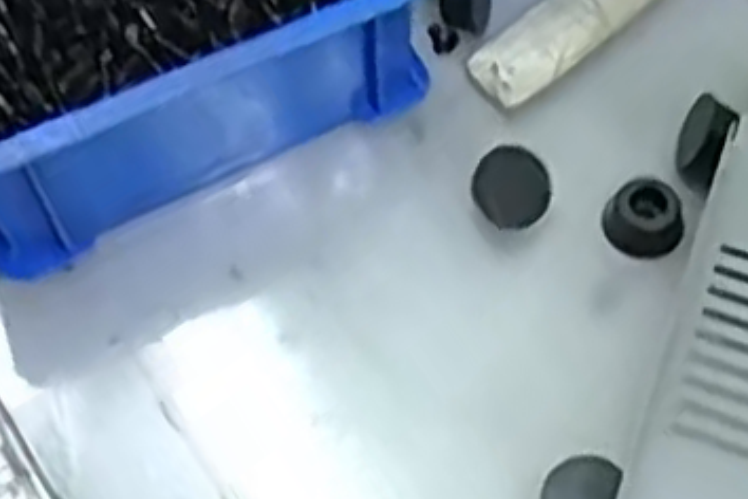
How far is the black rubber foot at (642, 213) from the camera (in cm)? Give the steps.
Edge pixels: (601, 219), (683, 219)
Actual size ~ 2.5 cm
Size in the image = 683 - 601 = 82 px
Focal length ~ 1250 px
Depth = focal length * actual size / size in the image = 1250 * 2.5 / 82 = 38.1 cm
